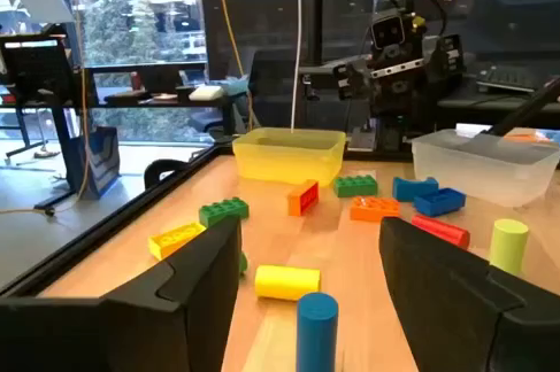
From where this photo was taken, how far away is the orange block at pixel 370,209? 0.498 meters
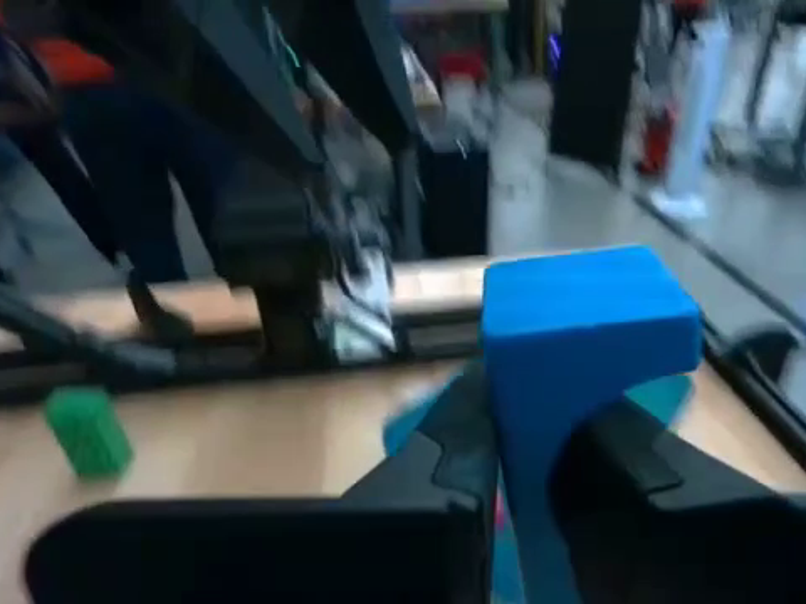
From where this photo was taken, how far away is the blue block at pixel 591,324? 0.075 meters
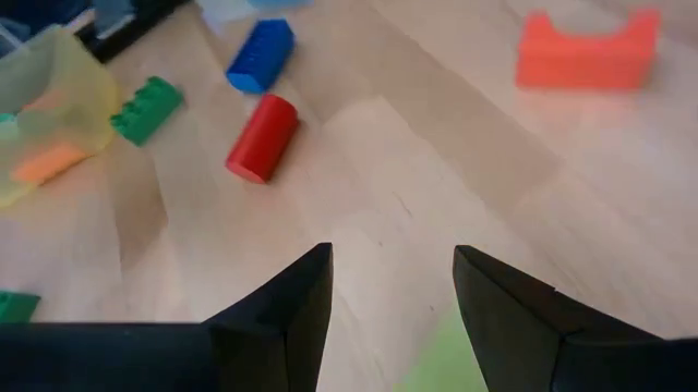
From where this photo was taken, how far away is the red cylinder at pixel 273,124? 0.247 meters
